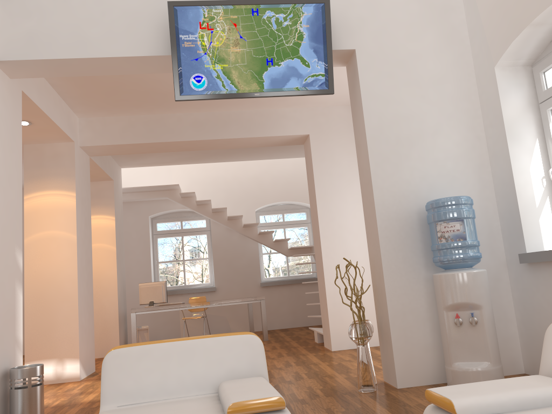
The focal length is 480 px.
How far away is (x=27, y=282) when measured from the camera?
19.3ft

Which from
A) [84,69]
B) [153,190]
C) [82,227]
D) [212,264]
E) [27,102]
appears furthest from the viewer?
[212,264]

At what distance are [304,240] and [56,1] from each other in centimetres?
930

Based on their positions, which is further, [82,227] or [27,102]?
[82,227]

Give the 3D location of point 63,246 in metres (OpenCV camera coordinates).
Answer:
(-2.67, 0.49, 5.99)

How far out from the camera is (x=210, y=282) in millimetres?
10493

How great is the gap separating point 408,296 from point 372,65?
2.10m

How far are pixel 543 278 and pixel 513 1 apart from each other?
2215 mm

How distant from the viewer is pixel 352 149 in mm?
6825

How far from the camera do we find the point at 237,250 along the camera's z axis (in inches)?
407

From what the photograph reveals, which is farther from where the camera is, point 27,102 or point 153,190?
point 153,190

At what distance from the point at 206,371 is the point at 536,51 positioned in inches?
145

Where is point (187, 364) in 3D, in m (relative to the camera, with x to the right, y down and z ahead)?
(-0.50, 0.88, 2.68)

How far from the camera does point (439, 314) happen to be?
381cm

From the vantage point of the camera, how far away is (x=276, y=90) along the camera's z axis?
4.17 meters

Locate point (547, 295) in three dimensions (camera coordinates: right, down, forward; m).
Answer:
(2.10, 0.68, 3.69)

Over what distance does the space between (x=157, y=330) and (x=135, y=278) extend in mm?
1170

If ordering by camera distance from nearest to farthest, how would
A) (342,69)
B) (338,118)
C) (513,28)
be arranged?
(513,28)
(342,69)
(338,118)

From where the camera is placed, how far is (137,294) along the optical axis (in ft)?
32.7

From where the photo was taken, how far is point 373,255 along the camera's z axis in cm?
428

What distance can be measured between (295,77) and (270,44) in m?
0.36

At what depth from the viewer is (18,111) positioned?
450 centimetres

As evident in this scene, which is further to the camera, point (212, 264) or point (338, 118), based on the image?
point (212, 264)
